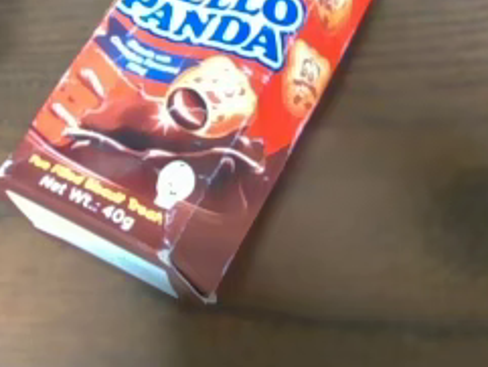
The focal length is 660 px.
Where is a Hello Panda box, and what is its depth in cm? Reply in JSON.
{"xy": [138, 173], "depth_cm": 17.7}
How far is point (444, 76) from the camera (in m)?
0.229
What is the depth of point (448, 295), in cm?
20.1
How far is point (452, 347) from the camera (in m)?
0.195
